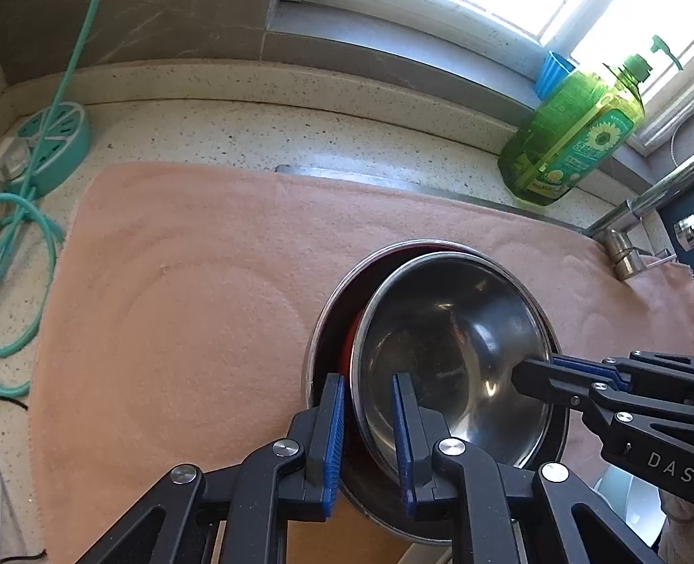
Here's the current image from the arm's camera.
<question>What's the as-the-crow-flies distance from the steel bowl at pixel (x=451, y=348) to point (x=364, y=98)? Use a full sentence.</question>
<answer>The vector from the steel bowl at pixel (x=451, y=348) to point (x=364, y=98) has a length of 29.1 centimetres.</answer>
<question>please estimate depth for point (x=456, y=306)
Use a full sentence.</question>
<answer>The estimated depth of point (x=456, y=306) from the camera is 16.9 centimetres.</answer>
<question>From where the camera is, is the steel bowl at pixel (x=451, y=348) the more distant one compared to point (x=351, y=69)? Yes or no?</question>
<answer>No</answer>
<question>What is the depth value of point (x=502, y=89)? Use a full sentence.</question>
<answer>From the viewpoint of this photo, point (x=502, y=89) is 34.2 centimetres away.</answer>
